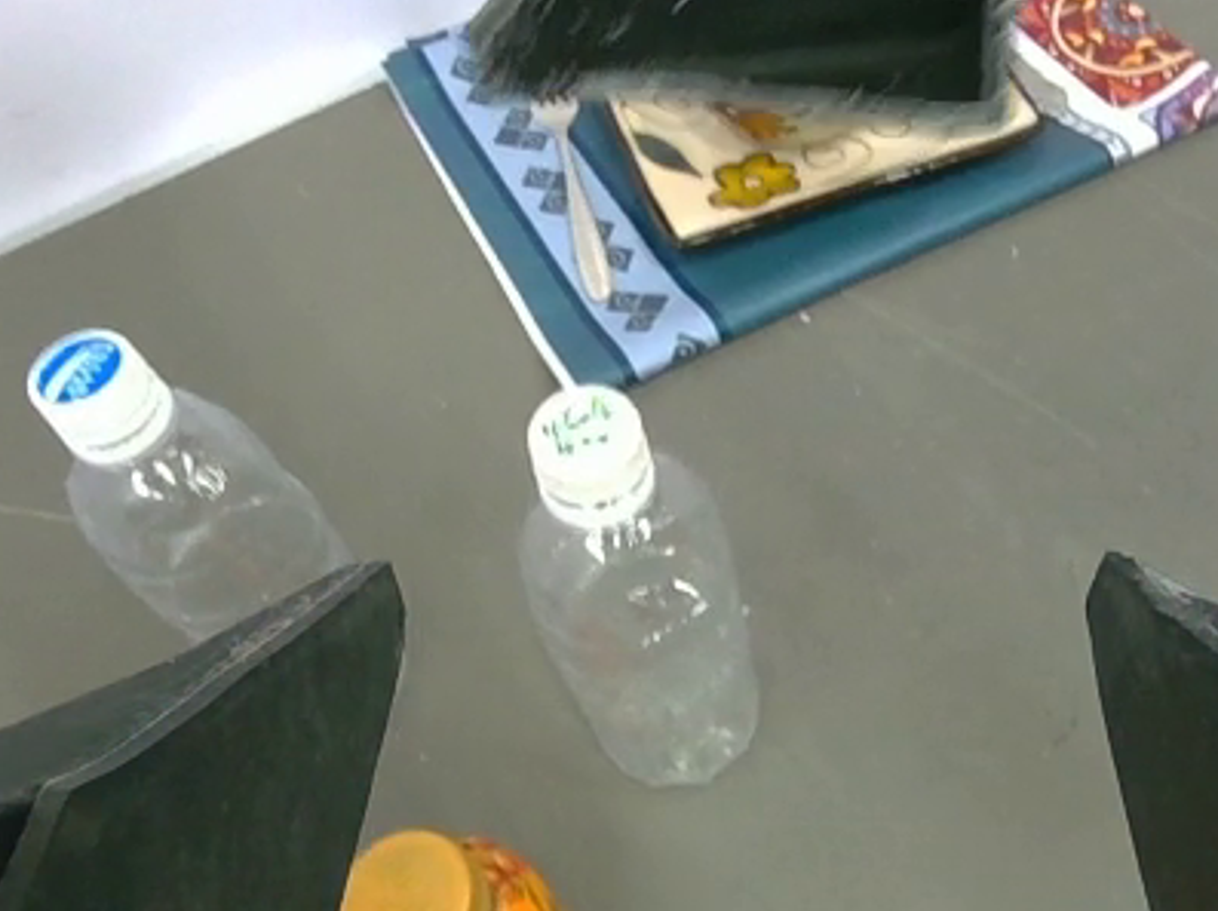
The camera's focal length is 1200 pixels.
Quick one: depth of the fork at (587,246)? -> Along the camera's viewing axis, the fork at (587,246) is 62.5 centimeters out.
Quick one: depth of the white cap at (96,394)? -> Along the camera's viewing axis, the white cap at (96,394) is 32.5 centimeters out.
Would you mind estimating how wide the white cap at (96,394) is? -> The estimated width of the white cap at (96,394) is 3.8 centimeters.
